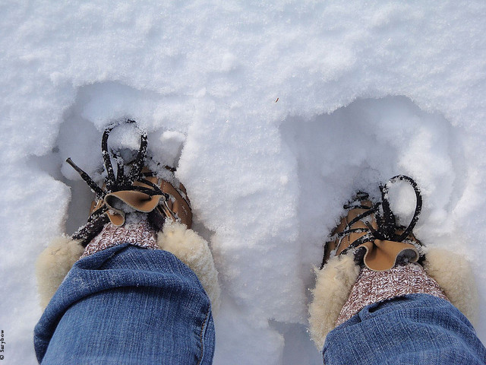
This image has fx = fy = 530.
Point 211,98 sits 538 mm from the camera.
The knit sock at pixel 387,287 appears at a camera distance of 484 mm.
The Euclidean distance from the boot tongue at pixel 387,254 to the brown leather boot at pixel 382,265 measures 15 mm.
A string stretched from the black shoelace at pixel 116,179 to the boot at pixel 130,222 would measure 66 mm.
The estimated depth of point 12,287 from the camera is 555 mm.
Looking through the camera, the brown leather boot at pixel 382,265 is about 512 mm away.
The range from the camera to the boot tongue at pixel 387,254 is 520 mm.
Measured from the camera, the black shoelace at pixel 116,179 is 563 mm away.
